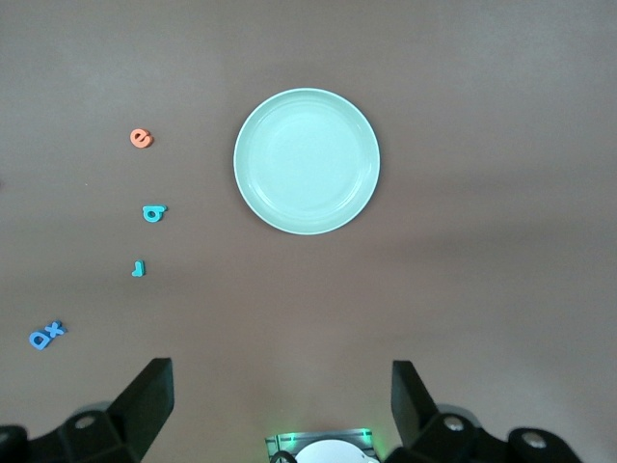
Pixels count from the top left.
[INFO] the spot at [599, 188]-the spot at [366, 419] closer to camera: spot at [599, 188]
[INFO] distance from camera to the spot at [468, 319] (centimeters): 61.2
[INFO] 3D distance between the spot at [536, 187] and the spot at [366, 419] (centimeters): 48.4
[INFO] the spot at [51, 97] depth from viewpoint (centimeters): 50.5
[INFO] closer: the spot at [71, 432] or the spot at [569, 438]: spot at [71, 432]
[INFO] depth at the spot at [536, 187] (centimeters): 54.5
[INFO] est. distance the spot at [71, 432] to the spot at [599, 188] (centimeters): 67.3
